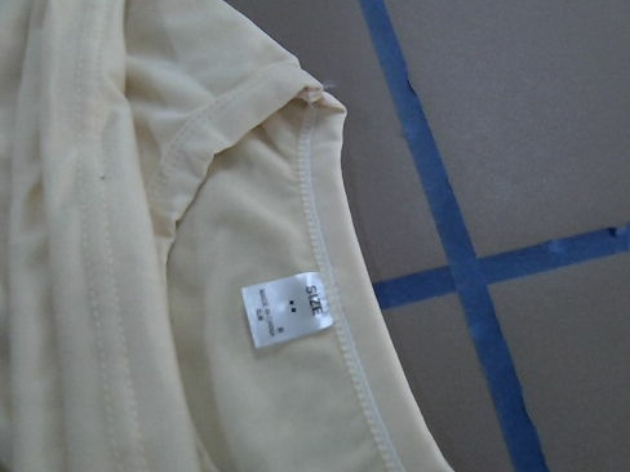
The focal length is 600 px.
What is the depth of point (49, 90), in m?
0.22
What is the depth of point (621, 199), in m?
0.21
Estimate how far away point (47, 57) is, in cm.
22.2
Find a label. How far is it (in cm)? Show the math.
Position in the image: (287, 308)
Opposite edges: (248, 318), (325, 300)
Apparent size = sqrt((325 - 248)^2 + (318 - 300)^2) = 79 px
Actual size ≈ 2.5 cm
Depth = focal length * actual size / apparent size = 600 * 2.5 / 79 = 19.0 cm
